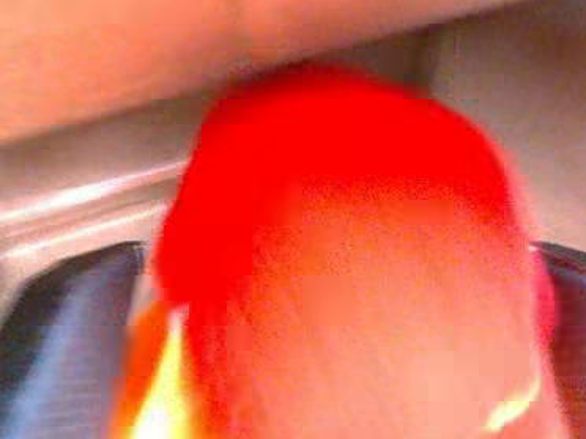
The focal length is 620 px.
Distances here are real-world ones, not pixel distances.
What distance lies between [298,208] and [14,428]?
0.140 ft

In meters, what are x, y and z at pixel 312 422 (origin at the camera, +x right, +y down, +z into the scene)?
(0.002, 0.024, 0.074)

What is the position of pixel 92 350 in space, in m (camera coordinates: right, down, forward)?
(-0.026, 0.017, 0.083)

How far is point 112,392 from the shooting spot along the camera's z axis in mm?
90

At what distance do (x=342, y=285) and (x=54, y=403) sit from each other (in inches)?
1.42

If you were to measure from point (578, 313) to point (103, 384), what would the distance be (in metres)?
0.066

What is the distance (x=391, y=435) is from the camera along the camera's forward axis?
73 millimetres

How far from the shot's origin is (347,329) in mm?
76

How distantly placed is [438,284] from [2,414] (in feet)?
0.167

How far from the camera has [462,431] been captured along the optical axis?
0.239 feet

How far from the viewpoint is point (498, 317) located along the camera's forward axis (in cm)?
7.8

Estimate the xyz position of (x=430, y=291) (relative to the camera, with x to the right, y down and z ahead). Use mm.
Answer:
(17, 9, 78)

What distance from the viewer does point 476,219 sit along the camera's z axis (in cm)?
8.4

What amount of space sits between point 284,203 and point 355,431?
0.031 m

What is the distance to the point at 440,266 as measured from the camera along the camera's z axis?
7.9 cm

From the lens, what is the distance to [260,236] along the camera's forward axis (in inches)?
3.27

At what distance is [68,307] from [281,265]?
27 mm

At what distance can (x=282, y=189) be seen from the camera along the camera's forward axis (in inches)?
3.48
